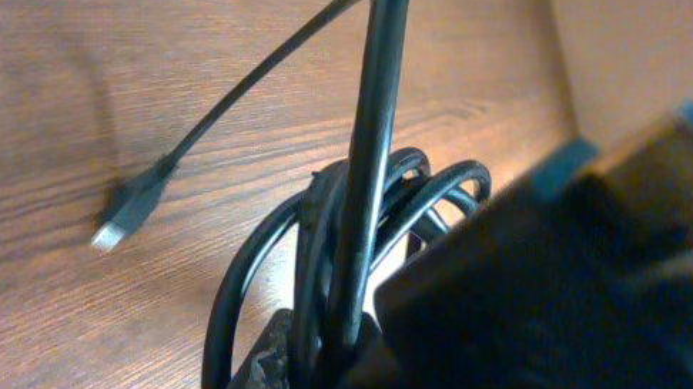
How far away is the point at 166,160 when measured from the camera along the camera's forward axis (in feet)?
0.799

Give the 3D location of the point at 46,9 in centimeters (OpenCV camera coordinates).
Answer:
(-14.1, -8.7, 20.6)

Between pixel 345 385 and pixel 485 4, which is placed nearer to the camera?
pixel 345 385

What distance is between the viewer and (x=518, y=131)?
61.2 cm

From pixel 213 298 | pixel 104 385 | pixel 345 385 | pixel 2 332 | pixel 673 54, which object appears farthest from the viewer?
pixel 673 54

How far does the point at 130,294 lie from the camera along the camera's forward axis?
0.225 meters

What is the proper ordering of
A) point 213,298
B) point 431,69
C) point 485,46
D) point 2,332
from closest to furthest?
point 2,332
point 213,298
point 431,69
point 485,46

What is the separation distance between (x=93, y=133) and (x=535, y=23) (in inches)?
27.23

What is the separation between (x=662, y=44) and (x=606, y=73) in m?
0.086

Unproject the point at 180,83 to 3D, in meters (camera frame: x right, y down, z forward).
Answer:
(-0.094, -0.063, 0.255)

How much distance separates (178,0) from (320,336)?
0.789ft

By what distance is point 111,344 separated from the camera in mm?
217

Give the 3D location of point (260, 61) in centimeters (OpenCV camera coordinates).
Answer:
(-5.7, -8.7, 29.9)

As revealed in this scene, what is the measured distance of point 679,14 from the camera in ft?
2.319

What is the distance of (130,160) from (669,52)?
0.819 meters

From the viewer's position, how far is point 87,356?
0.685 feet

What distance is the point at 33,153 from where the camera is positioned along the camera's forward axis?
0.651 ft

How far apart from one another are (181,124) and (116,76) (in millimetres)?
41

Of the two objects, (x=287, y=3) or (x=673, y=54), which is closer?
(x=287, y=3)

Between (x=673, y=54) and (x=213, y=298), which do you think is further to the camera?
(x=673, y=54)

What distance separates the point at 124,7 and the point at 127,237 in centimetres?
12.0

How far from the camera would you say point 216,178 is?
0.875 feet

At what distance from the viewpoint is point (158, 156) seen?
0.796ft
